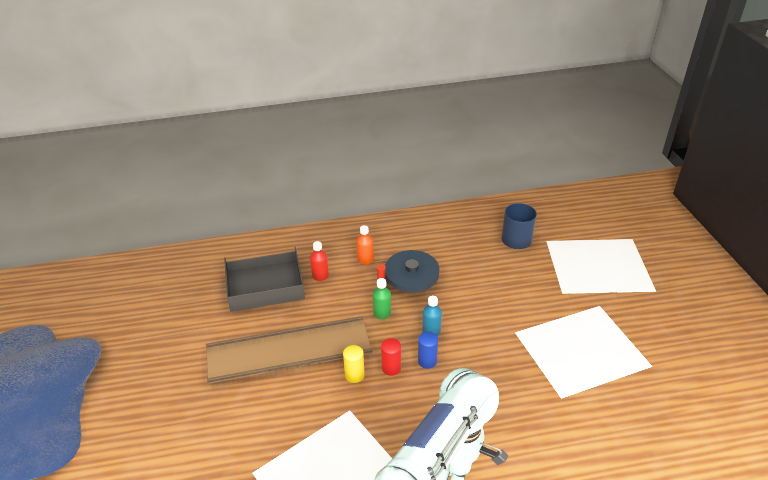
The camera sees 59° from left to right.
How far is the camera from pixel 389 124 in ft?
13.760

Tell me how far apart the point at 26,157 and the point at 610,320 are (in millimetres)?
3503

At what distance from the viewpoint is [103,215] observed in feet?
11.603

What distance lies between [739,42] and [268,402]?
1658 mm

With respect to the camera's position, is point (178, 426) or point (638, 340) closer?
point (178, 426)

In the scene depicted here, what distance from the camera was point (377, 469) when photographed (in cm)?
157.5

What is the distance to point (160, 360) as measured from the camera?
183.8 cm

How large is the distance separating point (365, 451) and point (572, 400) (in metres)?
0.543

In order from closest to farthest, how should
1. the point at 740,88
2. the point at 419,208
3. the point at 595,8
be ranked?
the point at 740,88
the point at 419,208
the point at 595,8

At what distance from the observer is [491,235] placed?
7.278 feet

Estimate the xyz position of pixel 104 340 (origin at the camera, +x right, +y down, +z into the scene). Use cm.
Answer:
(-78.5, 28.2, 189.6)

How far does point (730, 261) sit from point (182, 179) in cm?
279.8

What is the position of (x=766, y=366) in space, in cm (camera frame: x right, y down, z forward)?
(101.5, 33.6, 179.1)

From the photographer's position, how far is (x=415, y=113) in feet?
14.082

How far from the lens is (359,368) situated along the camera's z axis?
5.708 feet

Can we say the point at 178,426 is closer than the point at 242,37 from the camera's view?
Yes

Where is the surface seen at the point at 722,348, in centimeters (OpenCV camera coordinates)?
(92.3, 29.6, 184.0)

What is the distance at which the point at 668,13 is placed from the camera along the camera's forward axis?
14.879ft

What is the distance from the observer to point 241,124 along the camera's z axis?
4.221 m

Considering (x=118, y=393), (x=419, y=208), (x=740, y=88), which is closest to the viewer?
(x=118, y=393)

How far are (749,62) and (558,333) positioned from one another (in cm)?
94.2

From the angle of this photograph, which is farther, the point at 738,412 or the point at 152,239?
the point at 152,239

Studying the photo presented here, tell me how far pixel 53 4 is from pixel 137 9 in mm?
437
